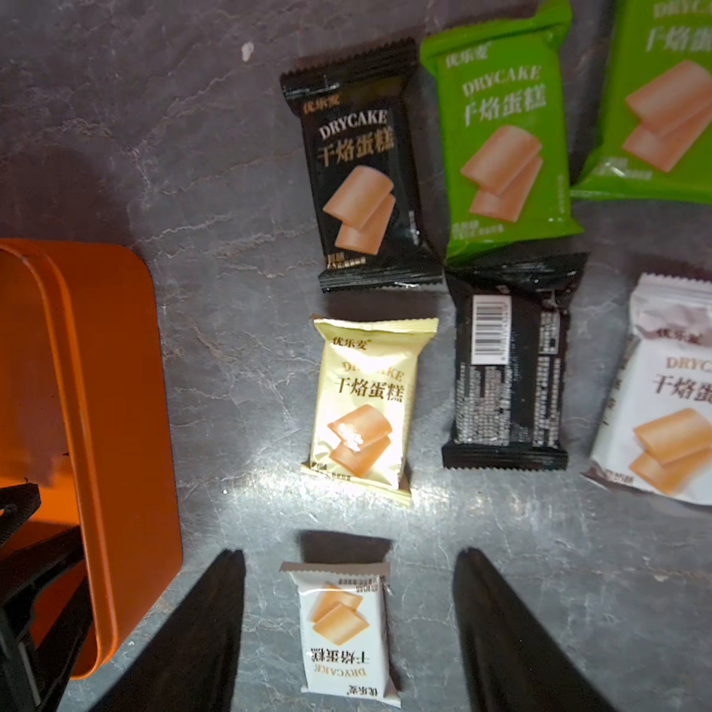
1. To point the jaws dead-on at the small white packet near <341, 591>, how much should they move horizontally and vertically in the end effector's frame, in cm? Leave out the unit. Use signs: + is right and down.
[-0.2, 10.2]
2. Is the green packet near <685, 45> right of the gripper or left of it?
right
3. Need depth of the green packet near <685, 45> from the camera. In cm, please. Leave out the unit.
13.4
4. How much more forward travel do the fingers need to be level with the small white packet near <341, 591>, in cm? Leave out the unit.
6.6
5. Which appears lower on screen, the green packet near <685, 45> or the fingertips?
the fingertips
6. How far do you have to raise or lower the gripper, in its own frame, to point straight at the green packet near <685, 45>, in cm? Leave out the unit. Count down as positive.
-11.3
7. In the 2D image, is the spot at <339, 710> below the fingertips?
yes
